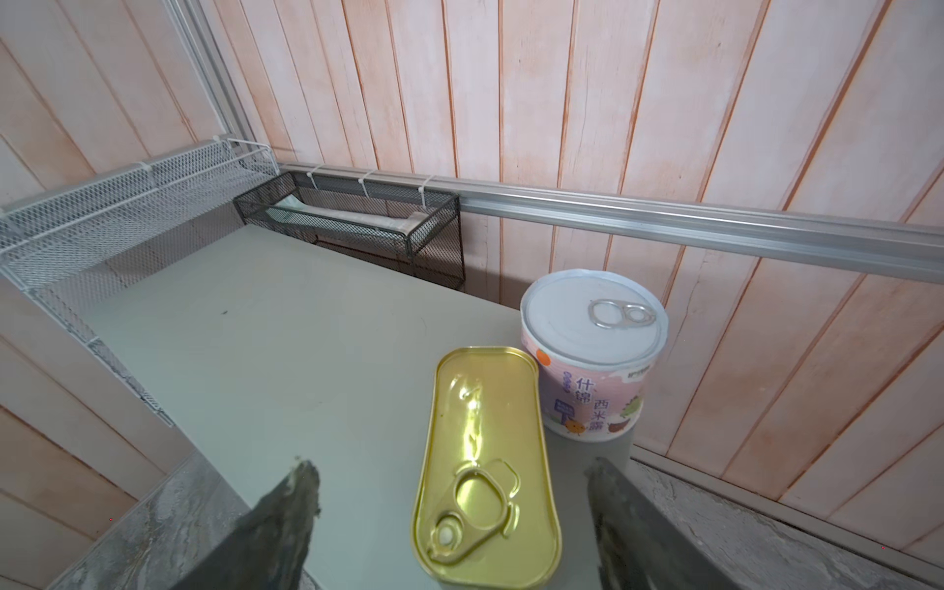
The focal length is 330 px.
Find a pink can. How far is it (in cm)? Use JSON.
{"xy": [595, 324], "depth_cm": 17.6}
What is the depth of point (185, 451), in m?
0.656
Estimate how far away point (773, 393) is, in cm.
39.8
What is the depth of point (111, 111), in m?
0.468
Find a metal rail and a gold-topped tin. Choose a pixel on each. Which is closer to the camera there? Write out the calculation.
Metal rail: at (781, 230), depth ≈ 28.4 cm
Gold-topped tin: at (486, 527), depth ≈ 12.1 cm
Depths: 12.1 < 28.4
Closer: gold-topped tin
